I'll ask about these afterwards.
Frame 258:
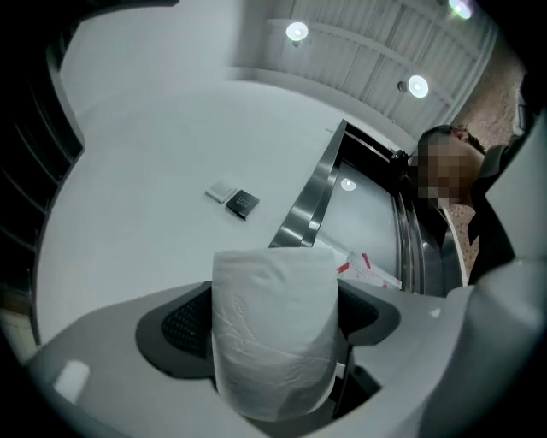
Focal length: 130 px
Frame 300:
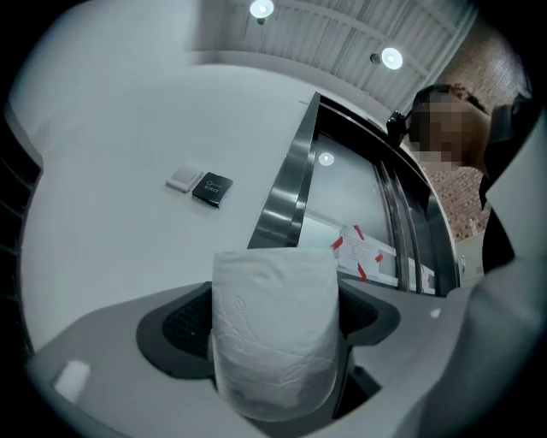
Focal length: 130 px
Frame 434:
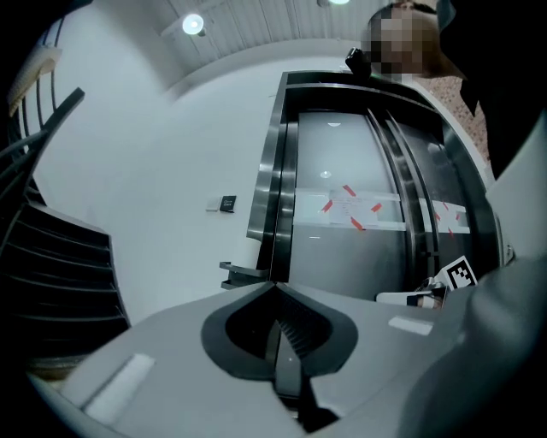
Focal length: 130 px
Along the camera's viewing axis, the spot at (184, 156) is 92.6 centimeters out.
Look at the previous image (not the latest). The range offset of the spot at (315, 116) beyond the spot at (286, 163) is 29.6 centimeters.
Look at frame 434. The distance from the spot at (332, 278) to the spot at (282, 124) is 105.6 centimeters.
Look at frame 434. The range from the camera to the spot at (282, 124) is 81.2 centimeters.
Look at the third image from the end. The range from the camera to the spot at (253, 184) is 50.5 centimeters.
